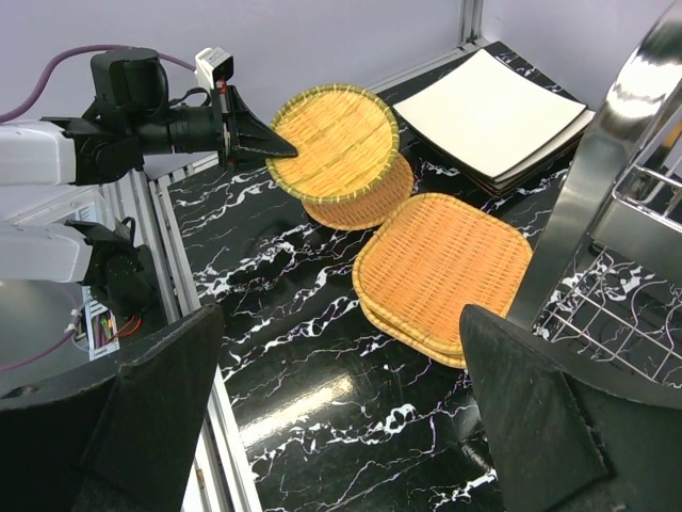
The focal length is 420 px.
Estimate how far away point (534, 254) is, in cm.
24.3
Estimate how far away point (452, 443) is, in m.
0.464
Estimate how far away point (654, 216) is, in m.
0.165
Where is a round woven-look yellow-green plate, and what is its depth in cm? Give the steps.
Position in the image: (342, 128)
Opposite edges: (291, 144), (398, 144)
Apparent size = 398 − 291 = 107 px
True size ≈ 14.7 cm
Depth = focal length × true size / apparent size = 420 × 14.7 / 107 = 57.7 cm
